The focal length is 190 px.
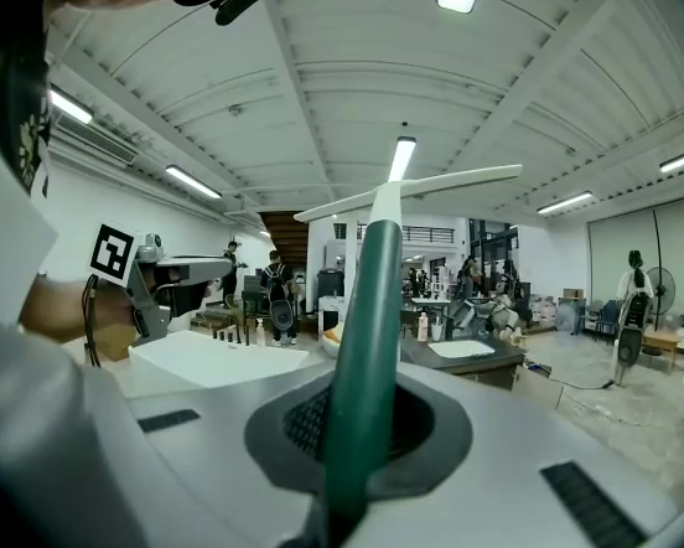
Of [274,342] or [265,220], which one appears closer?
[274,342]

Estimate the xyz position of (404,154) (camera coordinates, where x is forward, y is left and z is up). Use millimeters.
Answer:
(1734, -659, 1305)

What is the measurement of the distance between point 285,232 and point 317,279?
1.698 meters

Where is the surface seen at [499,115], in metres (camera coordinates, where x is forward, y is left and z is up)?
(1.032, -1.435, 1.477)

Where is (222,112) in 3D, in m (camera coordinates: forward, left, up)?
(1.455, 1.344, 1.697)

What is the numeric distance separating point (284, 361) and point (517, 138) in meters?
3.342

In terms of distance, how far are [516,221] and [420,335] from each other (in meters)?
4.516

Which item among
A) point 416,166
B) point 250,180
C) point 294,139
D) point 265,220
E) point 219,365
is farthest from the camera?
point 265,220

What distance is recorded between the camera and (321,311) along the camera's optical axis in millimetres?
3412

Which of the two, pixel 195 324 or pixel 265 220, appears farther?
pixel 265 220

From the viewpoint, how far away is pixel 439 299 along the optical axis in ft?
11.616

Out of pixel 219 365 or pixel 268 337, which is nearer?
pixel 219 365

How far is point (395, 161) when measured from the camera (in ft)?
6.205

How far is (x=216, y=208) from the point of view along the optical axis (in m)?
4.082

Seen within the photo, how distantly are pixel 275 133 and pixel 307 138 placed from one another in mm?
506

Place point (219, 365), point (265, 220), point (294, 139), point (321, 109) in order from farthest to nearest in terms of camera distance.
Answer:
1. point (265, 220)
2. point (294, 139)
3. point (321, 109)
4. point (219, 365)

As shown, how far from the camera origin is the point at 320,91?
50.55 inches

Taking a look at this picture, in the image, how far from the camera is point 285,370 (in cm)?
128.0

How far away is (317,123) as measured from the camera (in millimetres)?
1730

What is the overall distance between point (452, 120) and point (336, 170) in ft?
6.118

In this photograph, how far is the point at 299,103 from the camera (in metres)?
1.287

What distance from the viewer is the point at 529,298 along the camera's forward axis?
3476 mm

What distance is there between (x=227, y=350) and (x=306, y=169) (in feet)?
8.921
